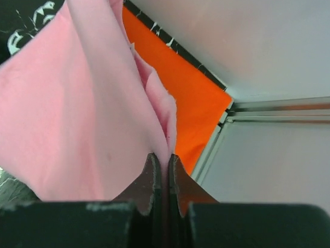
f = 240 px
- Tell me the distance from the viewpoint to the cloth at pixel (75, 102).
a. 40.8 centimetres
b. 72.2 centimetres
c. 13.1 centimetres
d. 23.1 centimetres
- d.
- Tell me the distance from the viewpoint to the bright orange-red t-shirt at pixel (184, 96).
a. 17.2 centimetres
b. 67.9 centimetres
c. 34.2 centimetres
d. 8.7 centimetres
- c.
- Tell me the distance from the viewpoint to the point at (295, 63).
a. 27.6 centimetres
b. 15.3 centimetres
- a.
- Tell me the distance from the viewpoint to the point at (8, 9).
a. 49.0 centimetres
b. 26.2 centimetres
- b.
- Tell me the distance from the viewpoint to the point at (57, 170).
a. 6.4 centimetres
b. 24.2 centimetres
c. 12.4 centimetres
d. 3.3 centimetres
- b.
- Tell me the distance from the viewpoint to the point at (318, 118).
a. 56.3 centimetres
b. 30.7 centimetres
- b.
